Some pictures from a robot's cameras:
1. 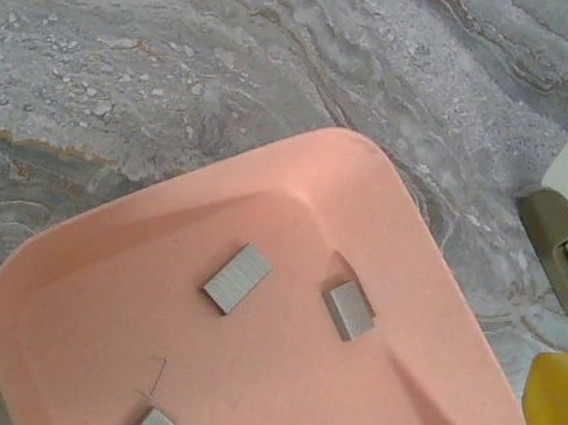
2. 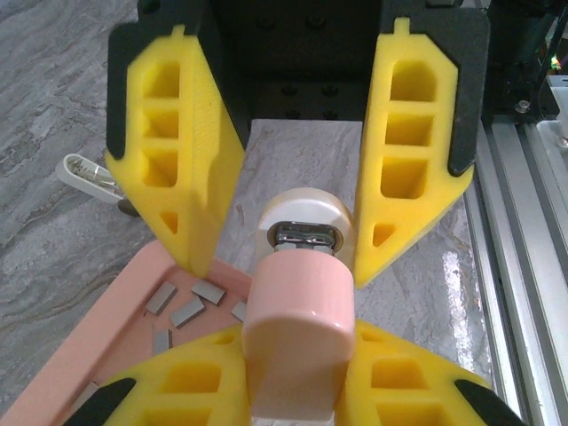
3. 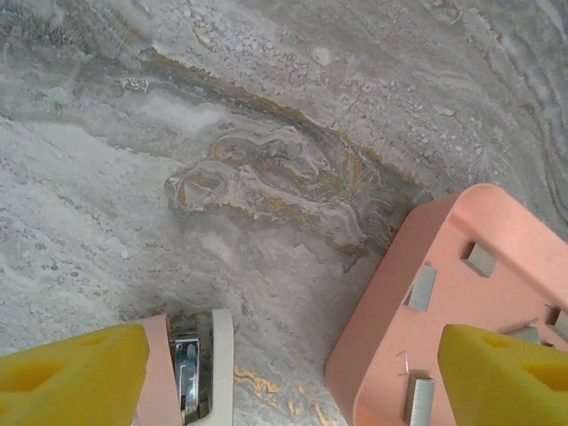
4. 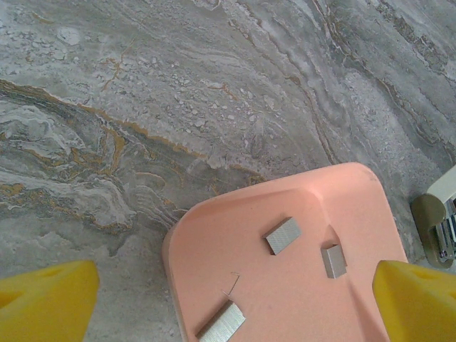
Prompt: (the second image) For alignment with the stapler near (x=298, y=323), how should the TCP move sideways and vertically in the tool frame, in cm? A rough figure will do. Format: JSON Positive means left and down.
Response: {"left_cm": 0, "down_cm": -3}

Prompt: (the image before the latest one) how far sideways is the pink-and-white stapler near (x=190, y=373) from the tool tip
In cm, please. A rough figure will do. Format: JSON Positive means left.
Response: {"left_cm": 4}

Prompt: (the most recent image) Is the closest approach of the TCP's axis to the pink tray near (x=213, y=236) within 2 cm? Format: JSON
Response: {"value": false}

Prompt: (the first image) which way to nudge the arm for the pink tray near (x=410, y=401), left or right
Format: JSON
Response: {"value": "right"}

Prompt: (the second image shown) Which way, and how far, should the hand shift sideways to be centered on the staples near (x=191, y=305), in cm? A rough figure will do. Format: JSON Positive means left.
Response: {"left_cm": 8}

